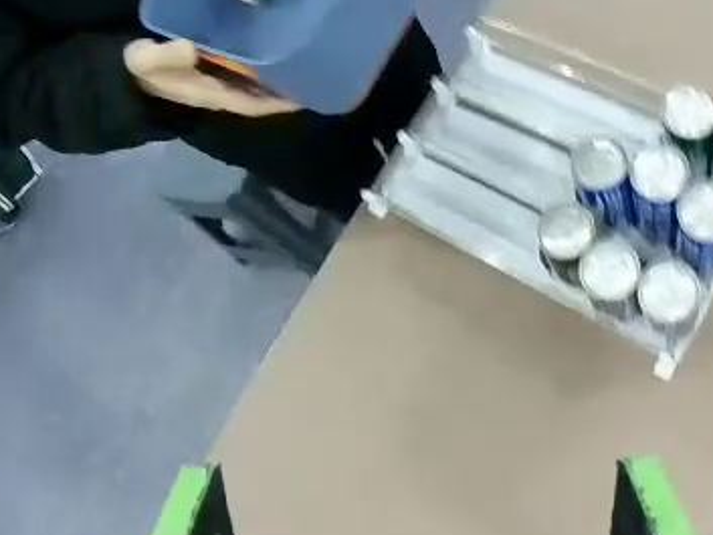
In the depth comparison of the point at (661, 319) and the point at (85, 249), the closer one is the point at (661, 319).
In this image, the point at (275, 289) is behind the point at (699, 29) by roughly 118.9 cm.
The scene depth at the point at (550, 261) is 62.3 cm.
The camera sees the point at (554, 122) at a depth of 76.5 cm.
Looking through the camera, the point at (370, 429) is about 76.3 cm away.
distance from the point at (370, 429) to the point at (550, 261) is roughly 27.5 cm
